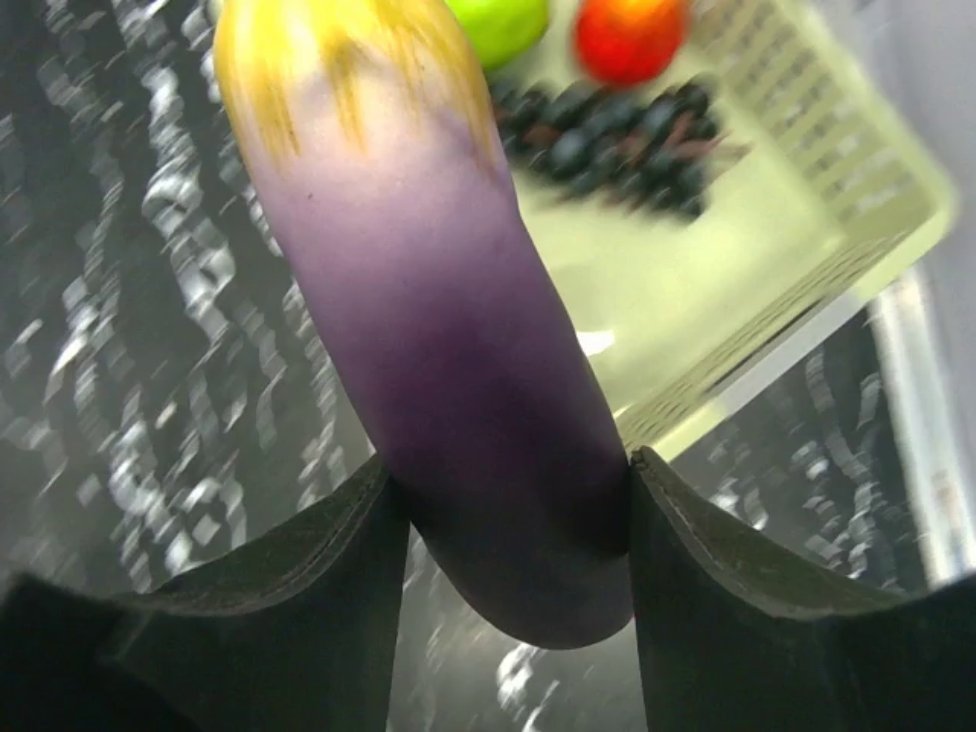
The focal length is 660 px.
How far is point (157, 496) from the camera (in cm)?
36.6
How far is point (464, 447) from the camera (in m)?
0.103
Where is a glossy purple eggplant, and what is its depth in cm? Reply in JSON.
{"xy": [430, 305], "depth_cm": 8.9}
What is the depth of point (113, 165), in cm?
37.2
